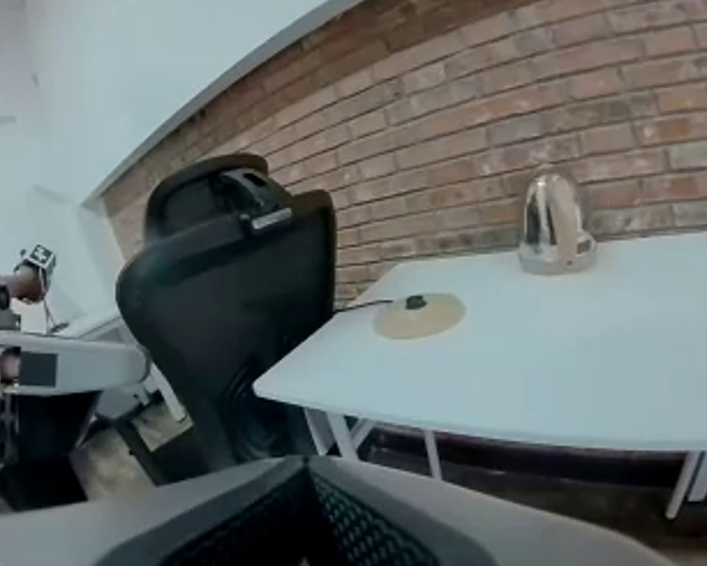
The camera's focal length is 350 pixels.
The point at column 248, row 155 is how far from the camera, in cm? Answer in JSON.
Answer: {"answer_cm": 63.6}
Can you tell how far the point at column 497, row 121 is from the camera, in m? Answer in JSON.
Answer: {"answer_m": 0.747}
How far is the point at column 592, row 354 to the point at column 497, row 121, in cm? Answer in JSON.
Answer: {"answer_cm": 58.5}
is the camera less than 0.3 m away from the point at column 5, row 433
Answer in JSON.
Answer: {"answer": true}
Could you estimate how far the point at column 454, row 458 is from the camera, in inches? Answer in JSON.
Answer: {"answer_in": 44.5}
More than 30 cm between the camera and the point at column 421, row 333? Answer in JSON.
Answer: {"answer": true}
